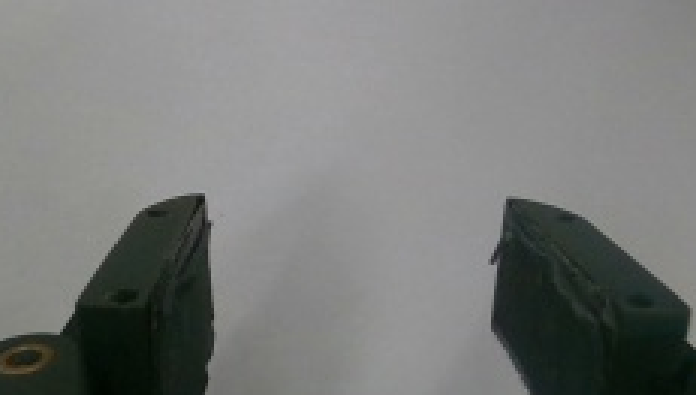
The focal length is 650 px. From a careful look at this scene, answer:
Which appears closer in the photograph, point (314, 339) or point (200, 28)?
point (314, 339)

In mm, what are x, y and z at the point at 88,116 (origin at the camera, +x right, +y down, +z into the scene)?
(-60, -19, 150)

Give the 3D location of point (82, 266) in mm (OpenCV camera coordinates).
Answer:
(-57, 15, 135)

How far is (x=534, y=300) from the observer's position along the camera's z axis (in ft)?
0.313

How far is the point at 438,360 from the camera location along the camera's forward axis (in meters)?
0.147

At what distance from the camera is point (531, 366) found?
0.097 m

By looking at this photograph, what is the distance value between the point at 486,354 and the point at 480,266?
21 mm

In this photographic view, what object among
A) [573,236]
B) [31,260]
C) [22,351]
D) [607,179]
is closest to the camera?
[22,351]

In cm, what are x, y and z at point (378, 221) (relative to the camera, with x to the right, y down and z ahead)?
(0.7, 0.6, 15.8)

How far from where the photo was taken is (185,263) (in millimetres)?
90

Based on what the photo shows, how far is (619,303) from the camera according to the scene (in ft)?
0.249

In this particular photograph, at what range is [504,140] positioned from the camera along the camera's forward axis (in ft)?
0.582

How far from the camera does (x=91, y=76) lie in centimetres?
15.5

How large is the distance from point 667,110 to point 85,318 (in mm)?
178

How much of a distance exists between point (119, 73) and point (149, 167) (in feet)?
0.085

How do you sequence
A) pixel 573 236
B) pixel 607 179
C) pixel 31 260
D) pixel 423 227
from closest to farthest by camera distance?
pixel 573 236
pixel 31 260
pixel 423 227
pixel 607 179

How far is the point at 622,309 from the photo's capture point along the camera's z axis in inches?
2.93

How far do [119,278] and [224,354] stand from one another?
0.200ft

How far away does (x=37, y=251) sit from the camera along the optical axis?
0.441 feet

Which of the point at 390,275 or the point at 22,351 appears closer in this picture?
the point at 22,351

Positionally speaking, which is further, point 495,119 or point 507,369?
point 495,119

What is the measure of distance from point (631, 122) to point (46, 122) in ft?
0.509
